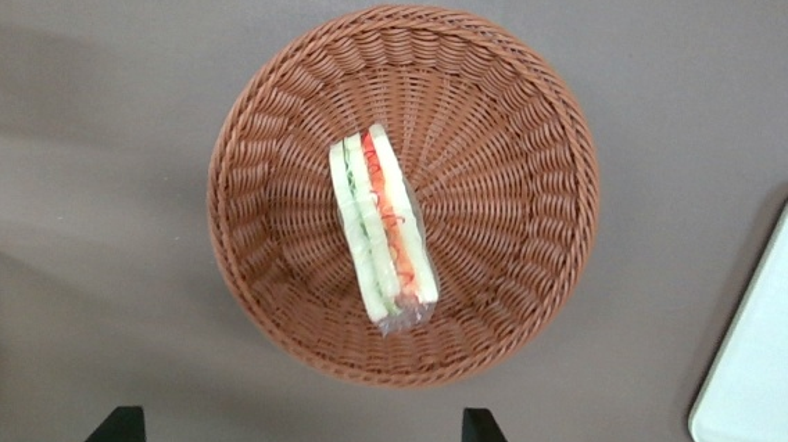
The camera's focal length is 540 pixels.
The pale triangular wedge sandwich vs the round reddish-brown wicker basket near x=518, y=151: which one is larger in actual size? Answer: The round reddish-brown wicker basket.
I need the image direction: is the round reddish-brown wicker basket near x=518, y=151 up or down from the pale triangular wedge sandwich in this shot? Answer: Up.
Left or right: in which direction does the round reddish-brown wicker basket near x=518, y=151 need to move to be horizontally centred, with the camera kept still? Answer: Left.
